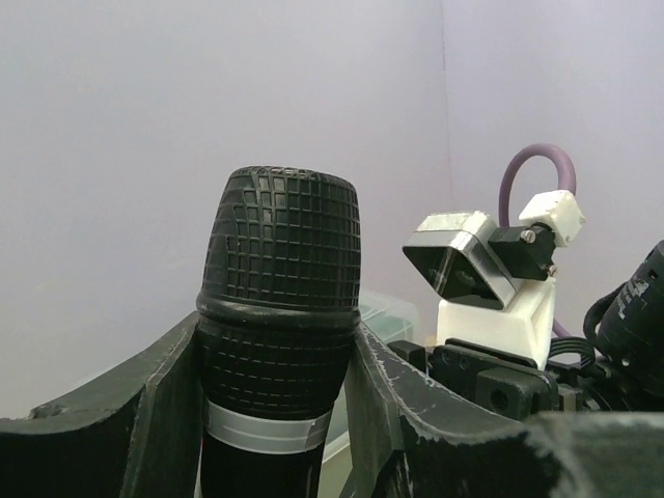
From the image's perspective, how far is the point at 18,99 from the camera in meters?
0.503

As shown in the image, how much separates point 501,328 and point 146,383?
0.525 ft

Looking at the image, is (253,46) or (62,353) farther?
(253,46)

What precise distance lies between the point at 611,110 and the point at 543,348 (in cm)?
53.6

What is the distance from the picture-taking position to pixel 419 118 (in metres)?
0.813

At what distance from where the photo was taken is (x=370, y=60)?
739 mm

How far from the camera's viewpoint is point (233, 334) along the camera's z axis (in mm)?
93

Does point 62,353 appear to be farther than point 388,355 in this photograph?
Yes

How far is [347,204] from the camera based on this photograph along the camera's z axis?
0.325ft

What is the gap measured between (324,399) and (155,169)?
0.568 metres

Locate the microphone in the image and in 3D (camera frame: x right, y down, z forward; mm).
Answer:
[280, 280], at (-11, 6, 91)

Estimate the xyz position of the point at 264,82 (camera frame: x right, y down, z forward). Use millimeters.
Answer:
(-101, -245, 653)

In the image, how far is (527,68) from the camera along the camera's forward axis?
68.1 cm

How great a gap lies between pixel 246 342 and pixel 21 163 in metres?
0.571

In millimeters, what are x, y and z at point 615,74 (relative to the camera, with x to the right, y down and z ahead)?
(354, -219, 581)

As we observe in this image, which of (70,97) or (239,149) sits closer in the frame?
(70,97)

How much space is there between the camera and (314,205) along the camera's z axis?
0.308 feet

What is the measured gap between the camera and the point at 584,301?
2.269ft
